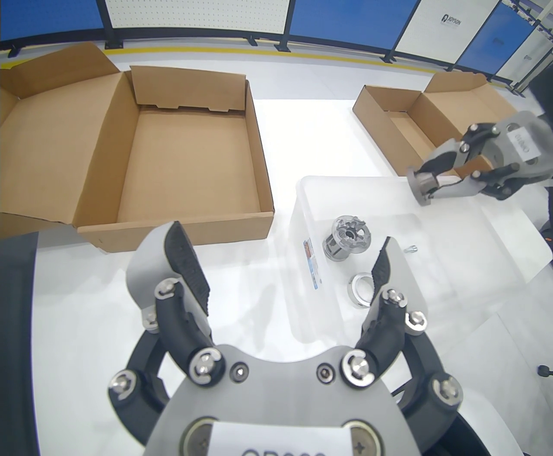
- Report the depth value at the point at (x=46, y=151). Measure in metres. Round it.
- 0.25 metres
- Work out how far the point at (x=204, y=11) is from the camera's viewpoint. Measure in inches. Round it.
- 54 inches
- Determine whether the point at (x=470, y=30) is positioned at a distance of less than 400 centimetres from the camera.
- Yes
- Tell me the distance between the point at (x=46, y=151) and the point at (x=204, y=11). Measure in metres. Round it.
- 1.85 metres
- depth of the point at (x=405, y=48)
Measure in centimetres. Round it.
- 212 centimetres
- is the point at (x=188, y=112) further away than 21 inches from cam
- No
